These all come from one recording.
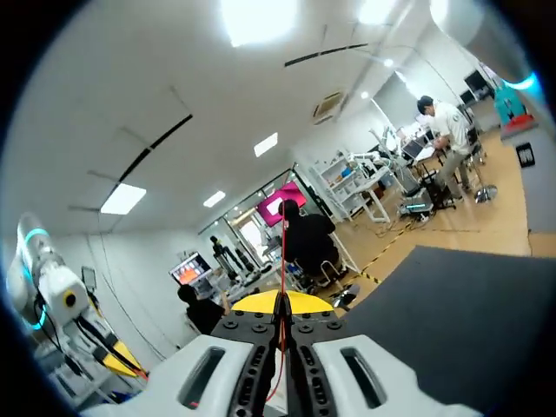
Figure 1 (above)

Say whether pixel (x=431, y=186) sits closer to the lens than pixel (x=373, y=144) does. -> yes
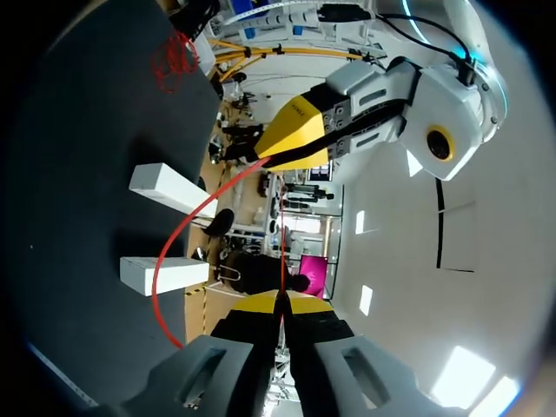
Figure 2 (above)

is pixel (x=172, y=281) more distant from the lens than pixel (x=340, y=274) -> no
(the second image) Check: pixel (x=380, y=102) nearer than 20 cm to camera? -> yes
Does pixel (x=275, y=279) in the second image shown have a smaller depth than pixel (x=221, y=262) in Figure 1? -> yes
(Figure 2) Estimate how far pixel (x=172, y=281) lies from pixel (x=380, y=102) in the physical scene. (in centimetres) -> 50
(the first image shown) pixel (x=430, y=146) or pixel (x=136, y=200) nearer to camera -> pixel (x=430, y=146)
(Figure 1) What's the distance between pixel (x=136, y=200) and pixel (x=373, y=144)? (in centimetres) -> 586
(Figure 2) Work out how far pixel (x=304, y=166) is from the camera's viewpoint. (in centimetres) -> 13
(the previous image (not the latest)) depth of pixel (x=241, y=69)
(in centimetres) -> 145
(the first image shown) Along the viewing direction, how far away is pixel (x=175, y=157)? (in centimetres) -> 211
